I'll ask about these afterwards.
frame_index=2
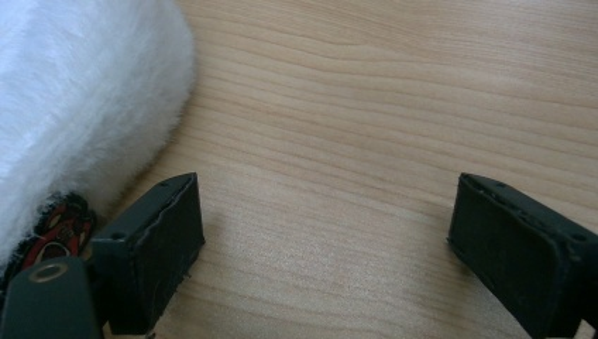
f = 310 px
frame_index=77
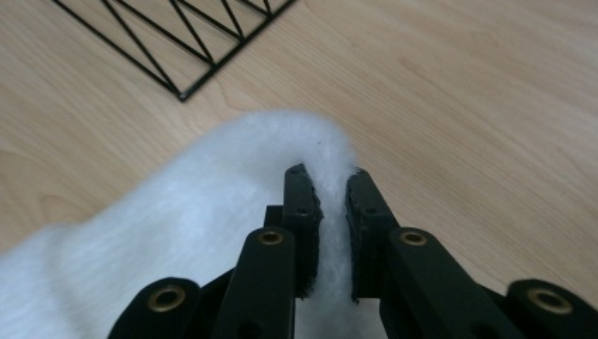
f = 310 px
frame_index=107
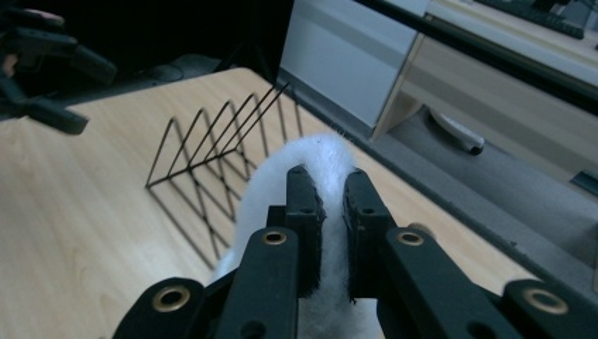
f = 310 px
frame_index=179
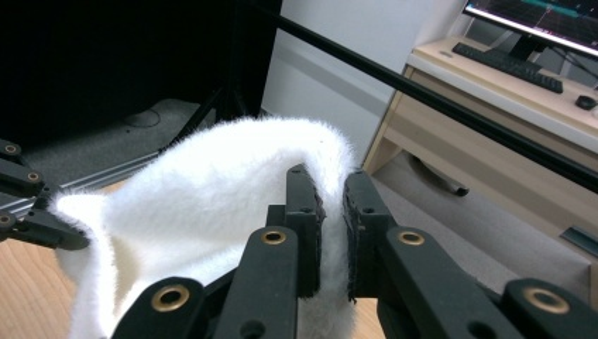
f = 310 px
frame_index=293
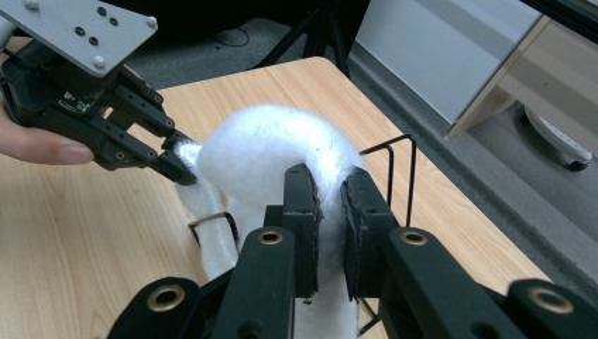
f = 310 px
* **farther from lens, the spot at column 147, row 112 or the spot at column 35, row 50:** The spot at column 147, row 112
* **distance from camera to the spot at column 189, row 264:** 32 cm
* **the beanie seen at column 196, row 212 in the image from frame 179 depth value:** 17 cm
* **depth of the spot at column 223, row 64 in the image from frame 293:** 153 cm
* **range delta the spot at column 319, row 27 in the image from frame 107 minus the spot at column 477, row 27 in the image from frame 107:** 49 cm
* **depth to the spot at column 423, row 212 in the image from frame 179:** 156 cm
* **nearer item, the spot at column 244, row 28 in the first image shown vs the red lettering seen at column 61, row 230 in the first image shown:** The red lettering seen at column 61, row 230 in the first image shown
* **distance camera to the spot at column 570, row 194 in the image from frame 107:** 167 cm
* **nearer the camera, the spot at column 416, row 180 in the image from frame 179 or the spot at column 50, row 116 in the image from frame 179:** The spot at column 50, row 116 in the image from frame 179
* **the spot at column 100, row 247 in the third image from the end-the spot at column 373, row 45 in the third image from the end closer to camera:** The spot at column 100, row 247 in the third image from the end
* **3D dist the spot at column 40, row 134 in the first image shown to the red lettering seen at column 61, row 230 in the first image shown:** 3 cm
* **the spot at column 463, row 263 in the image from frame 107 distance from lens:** 45 cm
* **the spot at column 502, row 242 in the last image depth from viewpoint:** 41 cm
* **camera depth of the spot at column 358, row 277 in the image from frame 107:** 8 cm
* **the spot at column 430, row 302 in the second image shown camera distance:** 5 cm
